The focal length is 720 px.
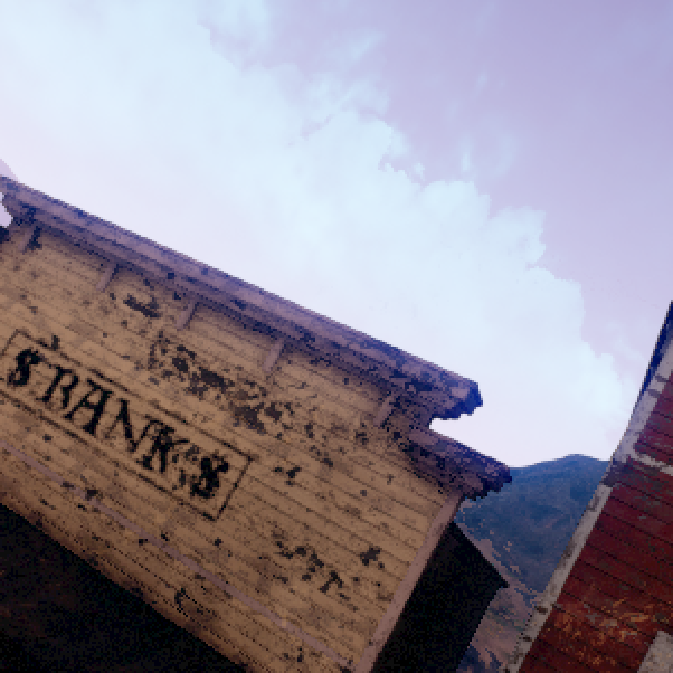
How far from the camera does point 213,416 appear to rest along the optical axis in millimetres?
10393

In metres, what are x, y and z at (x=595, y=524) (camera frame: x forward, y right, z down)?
(8.45, 3.16, 2.33)

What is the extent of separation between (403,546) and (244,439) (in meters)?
2.78

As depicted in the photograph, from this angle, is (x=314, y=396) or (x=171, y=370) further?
(x=171, y=370)

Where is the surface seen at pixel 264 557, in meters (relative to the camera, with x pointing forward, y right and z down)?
(9.35, -0.98, 3.03)

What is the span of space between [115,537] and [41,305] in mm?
4307

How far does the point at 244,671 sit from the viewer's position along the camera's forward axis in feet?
28.7

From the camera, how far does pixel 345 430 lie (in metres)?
9.74

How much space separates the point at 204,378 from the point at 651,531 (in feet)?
21.1

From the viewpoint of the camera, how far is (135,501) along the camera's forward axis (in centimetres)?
1023

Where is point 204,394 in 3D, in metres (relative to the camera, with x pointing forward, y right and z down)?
(10.58, -1.96, 0.93)

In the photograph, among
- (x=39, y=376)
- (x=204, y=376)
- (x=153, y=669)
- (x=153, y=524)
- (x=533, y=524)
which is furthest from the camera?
(x=533, y=524)

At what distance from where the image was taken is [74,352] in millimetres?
11578

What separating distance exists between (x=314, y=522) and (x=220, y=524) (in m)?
1.38

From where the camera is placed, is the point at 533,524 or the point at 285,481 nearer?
the point at 285,481

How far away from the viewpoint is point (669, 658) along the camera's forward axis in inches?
299

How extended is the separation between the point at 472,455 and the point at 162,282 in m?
5.66

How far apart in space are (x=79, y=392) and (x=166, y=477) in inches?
86.1

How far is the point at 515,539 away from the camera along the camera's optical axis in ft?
159

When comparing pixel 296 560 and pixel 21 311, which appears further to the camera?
pixel 21 311

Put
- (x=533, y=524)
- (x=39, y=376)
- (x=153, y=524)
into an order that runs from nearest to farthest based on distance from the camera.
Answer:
(x=153, y=524) < (x=39, y=376) < (x=533, y=524)

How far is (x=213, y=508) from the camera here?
32.3 ft

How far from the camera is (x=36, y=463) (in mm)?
10943
